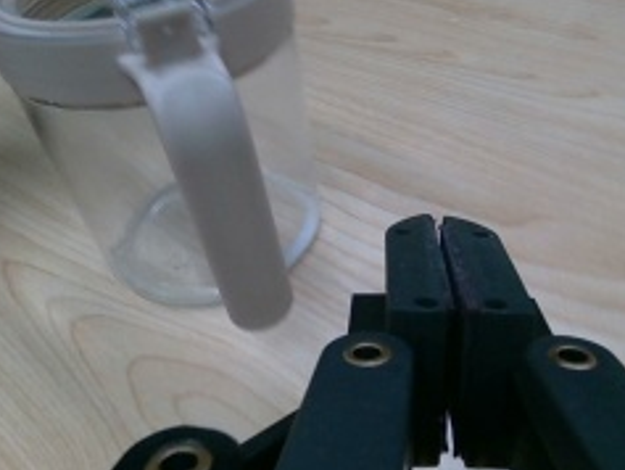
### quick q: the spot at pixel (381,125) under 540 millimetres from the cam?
yes

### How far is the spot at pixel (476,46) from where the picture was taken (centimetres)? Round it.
31

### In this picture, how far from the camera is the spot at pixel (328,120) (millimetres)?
270

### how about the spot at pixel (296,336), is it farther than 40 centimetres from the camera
no

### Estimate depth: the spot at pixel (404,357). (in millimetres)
70

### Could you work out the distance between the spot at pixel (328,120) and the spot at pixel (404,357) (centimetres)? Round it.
21

